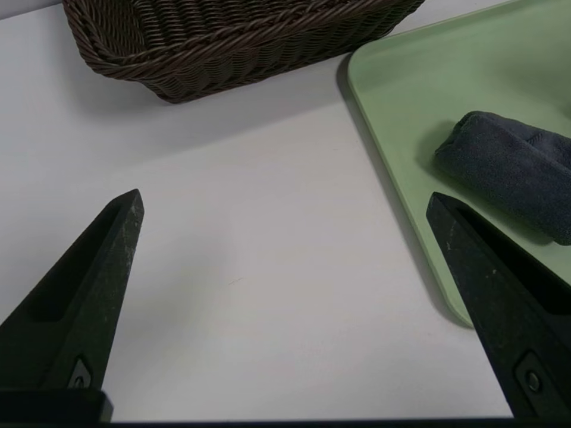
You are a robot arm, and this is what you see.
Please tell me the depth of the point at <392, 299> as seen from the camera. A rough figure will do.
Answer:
30 cm
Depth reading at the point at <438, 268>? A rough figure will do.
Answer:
31 cm
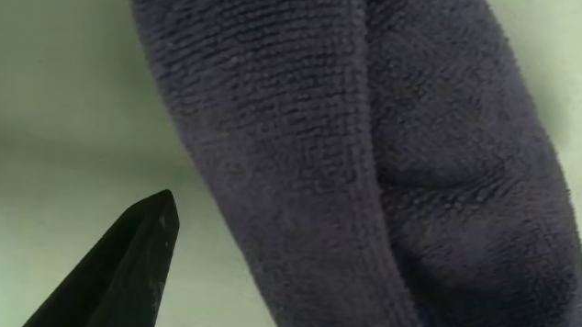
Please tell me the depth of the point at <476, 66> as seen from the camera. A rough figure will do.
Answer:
10 cm
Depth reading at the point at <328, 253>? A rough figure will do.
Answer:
9 cm
